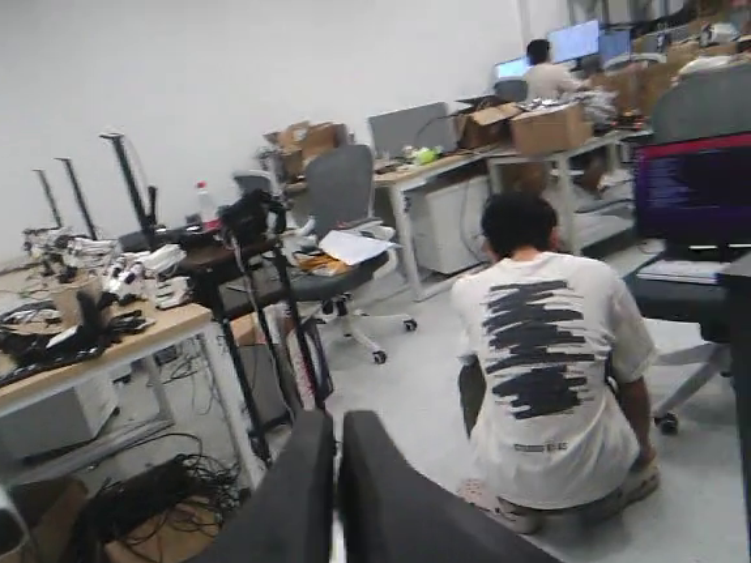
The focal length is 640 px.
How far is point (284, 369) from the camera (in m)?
2.569
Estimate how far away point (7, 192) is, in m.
3.993
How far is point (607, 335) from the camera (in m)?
1.469
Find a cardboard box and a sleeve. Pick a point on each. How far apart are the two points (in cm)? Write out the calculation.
Cardboard box: pixel (555, 129), depth ≈ 331.2 cm
Sleeve: pixel (634, 346), depth ≈ 150.6 cm
Offset across the image ≈ 103.7 cm
Depth offset = 331.2 - 150.6 = 180.6 cm
Straight-line distance = sqrt(offset across the image^2 + depth offset^2) = sqrt(103.7^2 + 180.6^2) = 208.3 cm
